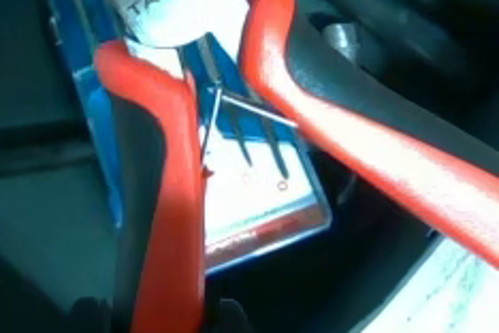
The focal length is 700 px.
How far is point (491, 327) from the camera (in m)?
0.256
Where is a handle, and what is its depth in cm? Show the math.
Position in the image: (158, 265)
Edge pixels: (118, 259), (203, 253)
Size in the image = √((203 - 118)² + (259 - 253)²) = 85 px
True size ≈ 1.1 cm
Depth = focal length × true size / size in the image = 700 × 1.1 / 85 = 9.1 cm
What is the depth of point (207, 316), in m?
0.086
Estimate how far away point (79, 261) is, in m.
0.281
